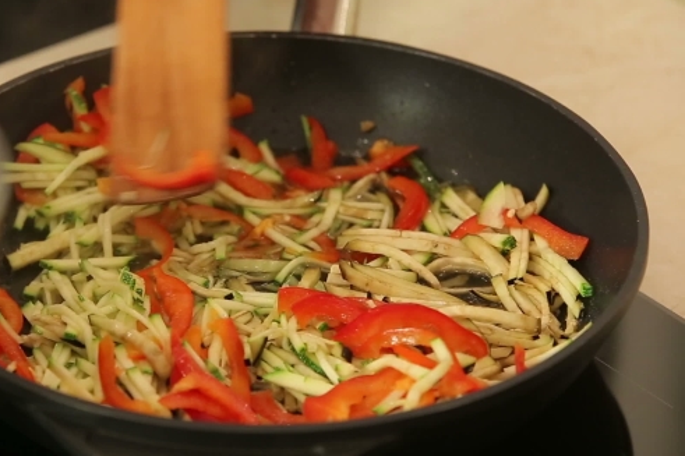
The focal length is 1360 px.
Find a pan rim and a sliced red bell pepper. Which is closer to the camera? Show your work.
Pan rim: pixel (374, 421), depth ~ 45.4 cm
Sliced red bell pepper: pixel (409, 322), depth ~ 55.6 cm
Compare the depths: 45.4 < 55.6
Closer to the camera: pan rim
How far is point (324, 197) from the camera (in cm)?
67.5
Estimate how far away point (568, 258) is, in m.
0.615
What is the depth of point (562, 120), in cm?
62.9
